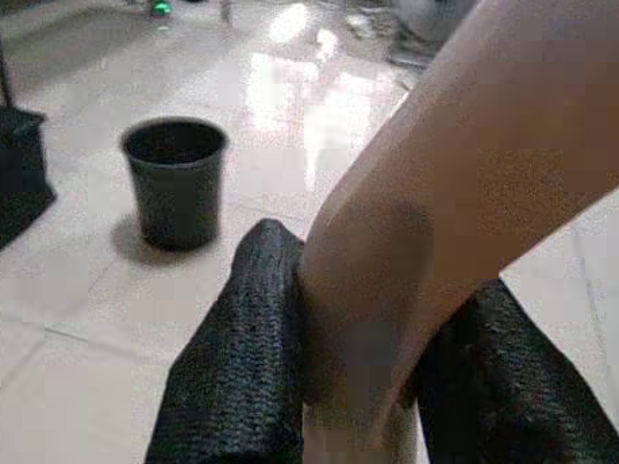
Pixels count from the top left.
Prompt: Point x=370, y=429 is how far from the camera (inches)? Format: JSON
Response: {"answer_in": 3.2}

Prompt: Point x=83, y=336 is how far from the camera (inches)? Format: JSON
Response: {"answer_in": 39.6}

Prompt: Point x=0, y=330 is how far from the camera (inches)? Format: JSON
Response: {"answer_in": 39.4}

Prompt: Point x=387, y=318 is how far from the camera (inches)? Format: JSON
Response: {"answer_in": 2.7}

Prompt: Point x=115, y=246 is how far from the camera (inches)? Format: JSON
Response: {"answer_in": 47.7}

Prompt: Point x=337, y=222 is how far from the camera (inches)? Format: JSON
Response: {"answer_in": 2.8}

